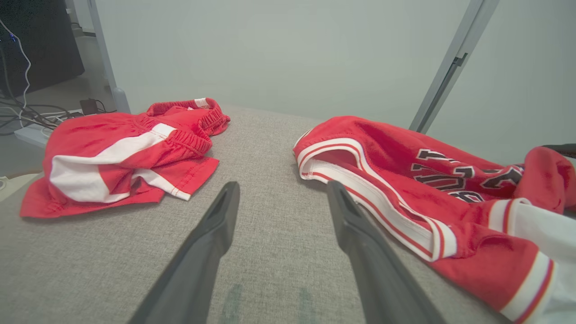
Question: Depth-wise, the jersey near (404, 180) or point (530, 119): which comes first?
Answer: jersey near (404, 180)

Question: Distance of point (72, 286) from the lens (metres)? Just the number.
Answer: 0.137

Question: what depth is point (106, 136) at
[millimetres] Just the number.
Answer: 214

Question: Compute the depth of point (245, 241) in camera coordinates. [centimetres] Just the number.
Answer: 17.6

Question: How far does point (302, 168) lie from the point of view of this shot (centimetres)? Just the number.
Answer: 23.2

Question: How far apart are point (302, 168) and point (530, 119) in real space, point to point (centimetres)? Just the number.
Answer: 85.4

